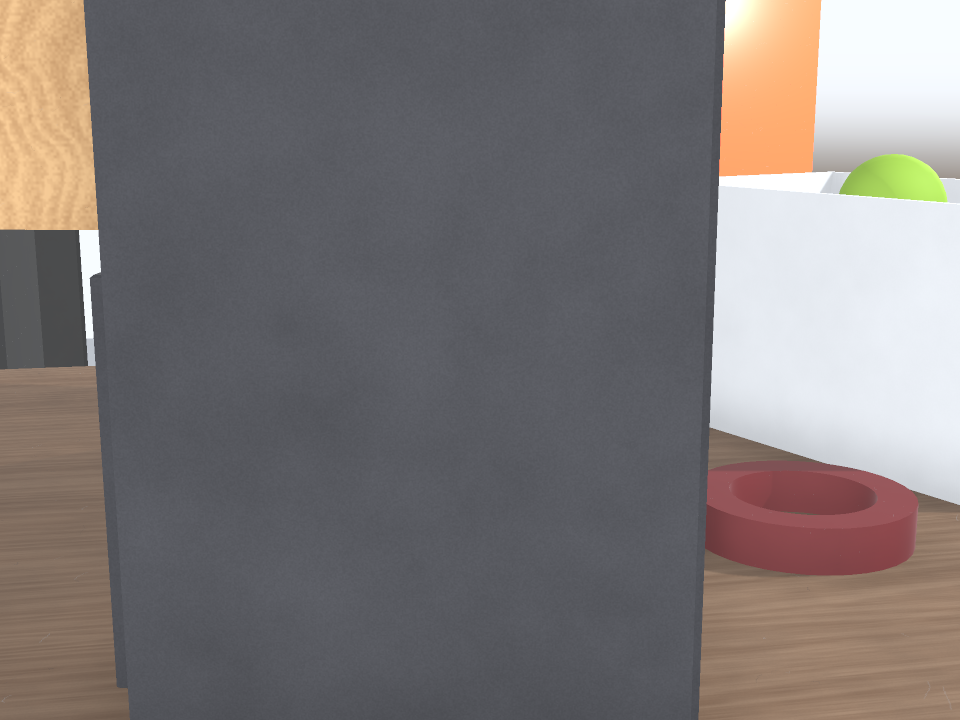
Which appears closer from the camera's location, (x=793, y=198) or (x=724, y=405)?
(x=793, y=198)

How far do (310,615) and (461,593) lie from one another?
0.173ft

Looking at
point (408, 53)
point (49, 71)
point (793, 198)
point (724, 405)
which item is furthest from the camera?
point (724, 405)

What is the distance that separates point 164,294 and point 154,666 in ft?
0.431

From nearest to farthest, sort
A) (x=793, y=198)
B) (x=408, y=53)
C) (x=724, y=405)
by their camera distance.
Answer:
1. (x=408, y=53)
2. (x=793, y=198)
3. (x=724, y=405)

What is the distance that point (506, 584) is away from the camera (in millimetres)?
416

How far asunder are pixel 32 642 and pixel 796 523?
35.6 centimetres

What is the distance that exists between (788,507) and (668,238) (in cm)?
34.6

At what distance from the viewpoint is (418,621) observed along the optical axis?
42.0 cm

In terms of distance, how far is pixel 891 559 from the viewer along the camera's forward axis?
1.998 ft

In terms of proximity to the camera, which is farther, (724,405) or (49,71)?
(724,405)

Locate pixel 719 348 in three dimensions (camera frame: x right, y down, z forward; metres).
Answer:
(0.166, -0.008, 0.857)

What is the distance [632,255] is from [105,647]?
0.290 meters

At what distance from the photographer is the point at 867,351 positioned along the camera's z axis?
74.8 centimetres

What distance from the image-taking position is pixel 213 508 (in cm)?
41.6

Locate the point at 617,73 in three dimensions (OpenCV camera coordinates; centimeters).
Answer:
(4.2, -8.8, 37.9)

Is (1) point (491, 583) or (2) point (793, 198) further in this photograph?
(2) point (793, 198)

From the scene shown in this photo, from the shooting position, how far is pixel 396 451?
408 millimetres

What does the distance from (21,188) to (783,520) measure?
0.384m

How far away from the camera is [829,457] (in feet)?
2.569

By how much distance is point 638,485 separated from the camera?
0.406 metres

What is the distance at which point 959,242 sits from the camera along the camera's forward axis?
68.5cm

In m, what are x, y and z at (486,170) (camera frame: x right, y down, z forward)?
(0.002, -0.060, 0.388)
